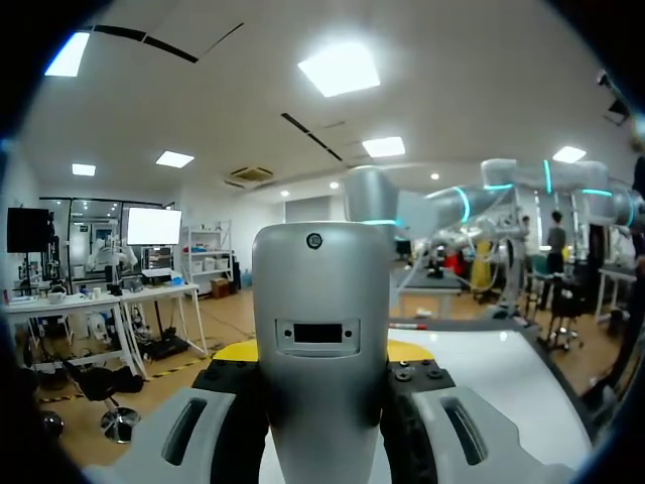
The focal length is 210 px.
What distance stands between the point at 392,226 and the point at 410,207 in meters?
0.07

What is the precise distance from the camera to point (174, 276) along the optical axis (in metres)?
1.61

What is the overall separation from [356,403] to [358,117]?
2.80 meters

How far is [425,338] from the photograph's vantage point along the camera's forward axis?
61.0 cm

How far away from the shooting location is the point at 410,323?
2.493 ft

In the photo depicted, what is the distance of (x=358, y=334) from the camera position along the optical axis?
69 millimetres

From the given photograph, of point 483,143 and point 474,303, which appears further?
point 474,303

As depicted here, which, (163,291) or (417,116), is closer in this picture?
(163,291)

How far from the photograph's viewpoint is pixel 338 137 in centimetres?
281.3

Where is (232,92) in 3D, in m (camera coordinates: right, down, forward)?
(-0.965, -1.593, 1.561)

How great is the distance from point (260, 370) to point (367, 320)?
0.160 feet

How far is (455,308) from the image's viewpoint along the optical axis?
298.1cm

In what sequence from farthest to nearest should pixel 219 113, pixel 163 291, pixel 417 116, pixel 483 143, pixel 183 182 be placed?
pixel 183 182
pixel 483 143
pixel 417 116
pixel 219 113
pixel 163 291

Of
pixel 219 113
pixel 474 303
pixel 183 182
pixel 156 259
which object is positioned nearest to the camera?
pixel 156 259

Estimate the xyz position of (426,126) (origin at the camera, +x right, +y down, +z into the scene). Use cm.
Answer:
(134.2, -167.1, 232.1)

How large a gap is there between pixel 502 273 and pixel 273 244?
4351 mm

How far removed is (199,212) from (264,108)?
3244 millimetres

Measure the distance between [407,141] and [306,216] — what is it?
3579 millimetres

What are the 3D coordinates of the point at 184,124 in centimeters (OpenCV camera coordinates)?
(-178.4, -156.5, 187.7)

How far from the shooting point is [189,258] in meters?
3.67

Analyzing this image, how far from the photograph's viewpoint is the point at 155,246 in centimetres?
159.1

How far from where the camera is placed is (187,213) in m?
3.97

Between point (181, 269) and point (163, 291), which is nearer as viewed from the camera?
point (163, 291)
